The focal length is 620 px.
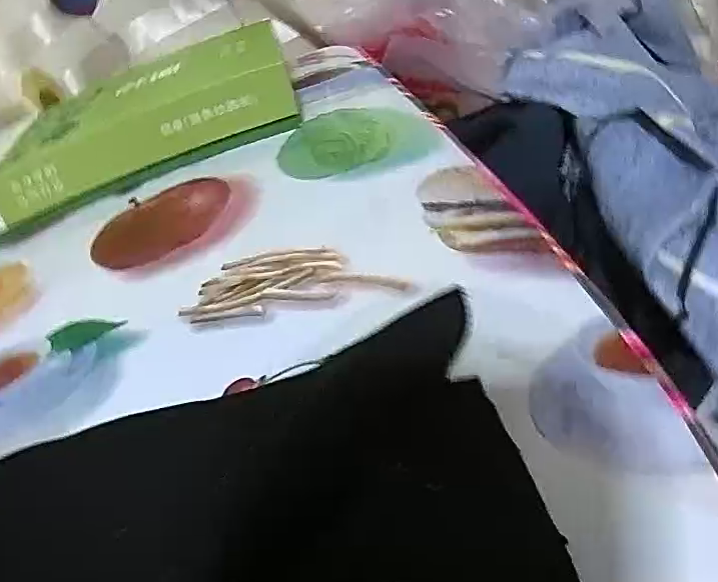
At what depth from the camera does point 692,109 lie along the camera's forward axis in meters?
0.401

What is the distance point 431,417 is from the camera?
15.8 centimetres

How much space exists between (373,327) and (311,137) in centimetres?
17.7

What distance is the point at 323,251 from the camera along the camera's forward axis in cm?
25.3

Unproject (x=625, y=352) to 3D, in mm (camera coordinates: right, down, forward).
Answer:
(81, 15, 176)

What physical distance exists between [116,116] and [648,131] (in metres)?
0.320

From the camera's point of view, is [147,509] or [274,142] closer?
[147,509]

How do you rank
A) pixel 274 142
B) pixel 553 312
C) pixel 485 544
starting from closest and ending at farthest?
pixel 485 544 < pixel 553 312 < pixel 274 142

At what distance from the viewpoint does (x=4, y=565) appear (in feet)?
0.485

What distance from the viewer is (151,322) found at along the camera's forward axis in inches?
9.69

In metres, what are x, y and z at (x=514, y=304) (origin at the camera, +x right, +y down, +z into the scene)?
(0.051, 0.003, 0.201)

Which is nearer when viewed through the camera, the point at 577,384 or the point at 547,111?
the point at 577,384

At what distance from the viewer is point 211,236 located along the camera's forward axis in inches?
11.35

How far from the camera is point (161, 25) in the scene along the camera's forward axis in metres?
0.493

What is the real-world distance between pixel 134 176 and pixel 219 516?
0.912 feet

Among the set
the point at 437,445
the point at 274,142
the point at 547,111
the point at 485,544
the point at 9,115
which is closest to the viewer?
the point at 485,544

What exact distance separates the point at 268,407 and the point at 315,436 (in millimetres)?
26

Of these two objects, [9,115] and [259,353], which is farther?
[9,115]

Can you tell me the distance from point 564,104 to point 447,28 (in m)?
0.126

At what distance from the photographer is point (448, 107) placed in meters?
0.504

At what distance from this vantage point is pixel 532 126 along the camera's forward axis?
40.1cm

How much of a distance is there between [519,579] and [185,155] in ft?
1.035

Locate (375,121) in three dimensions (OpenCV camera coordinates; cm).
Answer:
(1.0, -9.9, 34.8)
